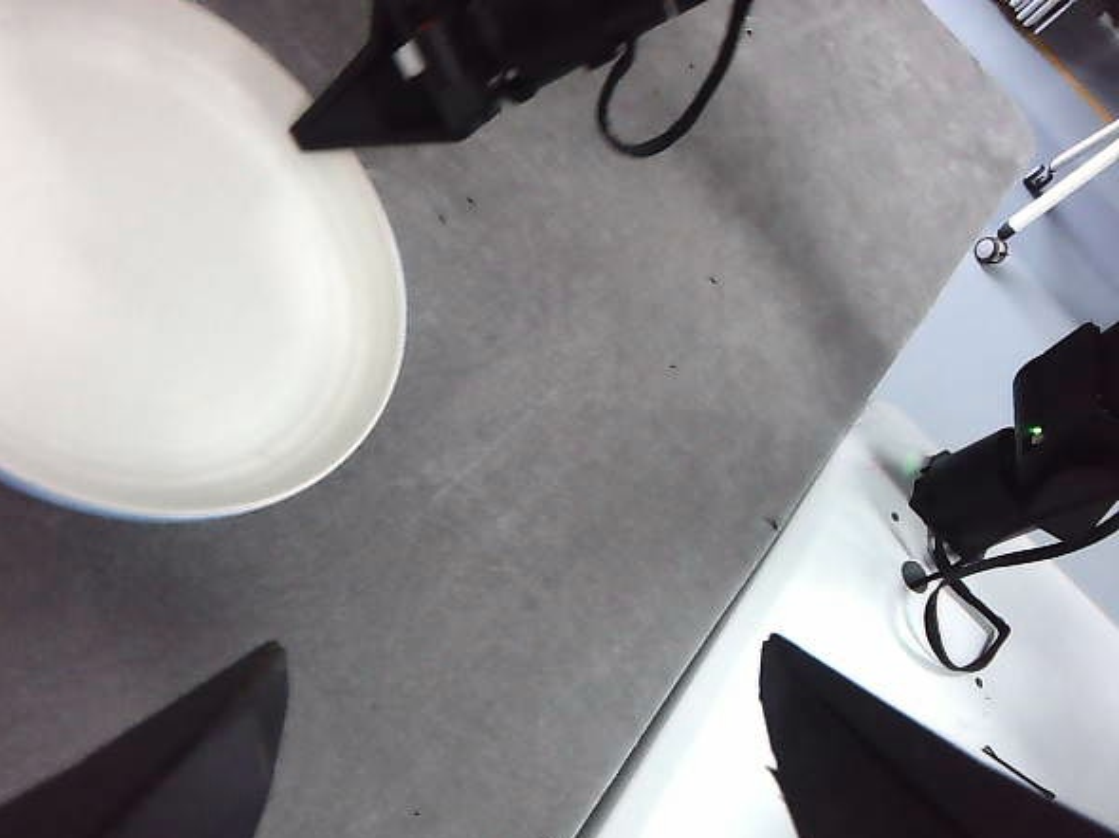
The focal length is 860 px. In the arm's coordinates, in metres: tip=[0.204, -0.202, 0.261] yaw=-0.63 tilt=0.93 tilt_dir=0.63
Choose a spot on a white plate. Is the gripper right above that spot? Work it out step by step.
White plate: pixel (114, 266)
Going straight down, the gripper lands at: (283, 834)
Gap right in the image ≈ -0.093 m
Gap up in the image ≈ 0.175 m
Image right, in the arm's axes = (cos(yaw), sin(yaw)) = (cos(-0.63), sin(-0.63)) = (0.808, -0.589)
Image up, in the arm's axes = (-sin(yaw), cos(yaw)) = (0.589, 0.808)
Move = gap right × image right + gap up × image up = -0.093 × (0.808, -0.589) + 0.175 × (0.589, 0.808) = (0.028, 0.196) m
New position = tip + move = (0.204, -0.202) + (0.028, 0.196) = (0.232, -0.006) m
Length of the move = √(0.028² + 0.196²) = 0.198 m
Lined up (within 0.02 m)? 0.198 ≥ 0.02, so no
